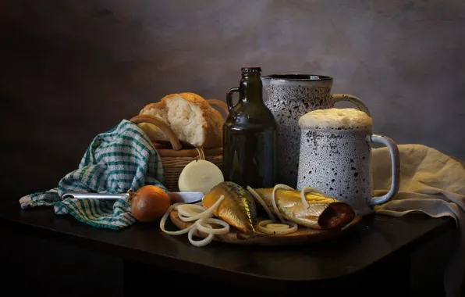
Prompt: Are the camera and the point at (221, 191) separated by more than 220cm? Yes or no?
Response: no

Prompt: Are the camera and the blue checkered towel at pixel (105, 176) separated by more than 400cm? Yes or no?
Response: no

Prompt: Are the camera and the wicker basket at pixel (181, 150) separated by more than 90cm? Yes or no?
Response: yes

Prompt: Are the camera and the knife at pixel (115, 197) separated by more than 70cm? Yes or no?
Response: yes

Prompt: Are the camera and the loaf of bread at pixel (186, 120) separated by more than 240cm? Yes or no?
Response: no

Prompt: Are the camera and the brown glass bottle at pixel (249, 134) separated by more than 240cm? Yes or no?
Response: no

